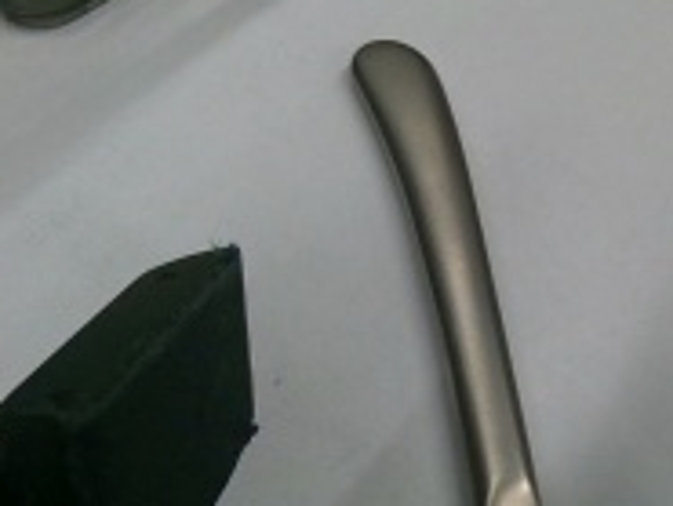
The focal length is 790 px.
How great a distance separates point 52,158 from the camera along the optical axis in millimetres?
171

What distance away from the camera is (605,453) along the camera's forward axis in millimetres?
130

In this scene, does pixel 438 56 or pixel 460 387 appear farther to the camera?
pixel 438 56

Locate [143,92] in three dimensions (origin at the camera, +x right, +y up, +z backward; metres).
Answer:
(-0.041, 0.035, -0.181)

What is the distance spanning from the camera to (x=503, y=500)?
4.87 inches

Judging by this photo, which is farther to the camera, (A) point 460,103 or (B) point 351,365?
(A) point 460,103

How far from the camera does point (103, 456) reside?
6.8 centimetres

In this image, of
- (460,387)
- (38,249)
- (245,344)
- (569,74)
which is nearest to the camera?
(245,344)

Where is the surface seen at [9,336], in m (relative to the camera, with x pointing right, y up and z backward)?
(-0.055, -0.014, -0.148)

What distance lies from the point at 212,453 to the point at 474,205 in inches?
3.41

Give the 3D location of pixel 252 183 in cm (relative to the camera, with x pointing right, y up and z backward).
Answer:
(-1.6, 1.4, -16.6)

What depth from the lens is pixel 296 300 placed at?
0.150 meters

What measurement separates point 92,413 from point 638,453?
97 mm

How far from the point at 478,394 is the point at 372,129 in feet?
0.222

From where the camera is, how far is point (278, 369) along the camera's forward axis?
142mm

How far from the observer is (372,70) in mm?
176

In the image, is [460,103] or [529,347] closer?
[529,347]

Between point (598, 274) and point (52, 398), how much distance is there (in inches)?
4.36

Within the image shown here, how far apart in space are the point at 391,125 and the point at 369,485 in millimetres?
75

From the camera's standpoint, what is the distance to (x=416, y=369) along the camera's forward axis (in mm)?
141

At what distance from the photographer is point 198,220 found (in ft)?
0.529

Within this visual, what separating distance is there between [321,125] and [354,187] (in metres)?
0.019

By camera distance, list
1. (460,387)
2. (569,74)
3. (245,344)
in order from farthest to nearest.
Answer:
(569,74), (460,387), (245,344)
